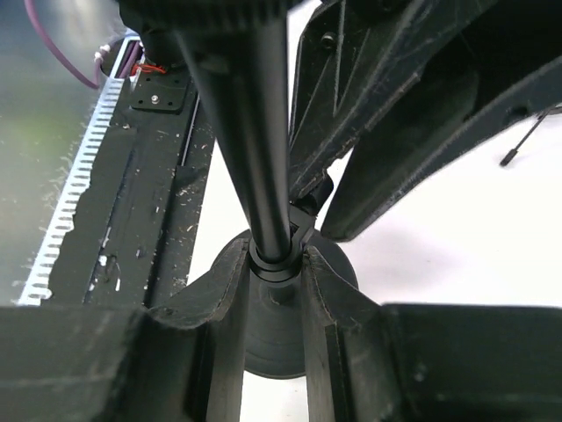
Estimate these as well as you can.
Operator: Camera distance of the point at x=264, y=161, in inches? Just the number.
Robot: 2.6
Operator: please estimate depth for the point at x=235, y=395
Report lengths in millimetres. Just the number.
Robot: 97
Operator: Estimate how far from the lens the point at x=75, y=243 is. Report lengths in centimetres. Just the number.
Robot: 37.3
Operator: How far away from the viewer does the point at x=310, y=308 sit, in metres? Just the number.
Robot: 0.094
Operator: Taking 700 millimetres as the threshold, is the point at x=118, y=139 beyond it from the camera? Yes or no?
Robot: No.
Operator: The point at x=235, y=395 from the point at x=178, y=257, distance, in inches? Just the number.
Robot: 11.7
